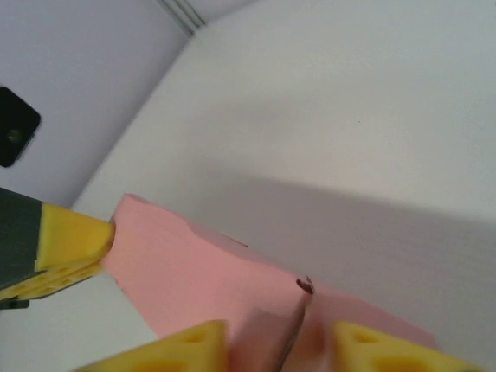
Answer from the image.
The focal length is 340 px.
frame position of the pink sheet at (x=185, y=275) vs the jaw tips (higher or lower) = higher
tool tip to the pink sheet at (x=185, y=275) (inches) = 2
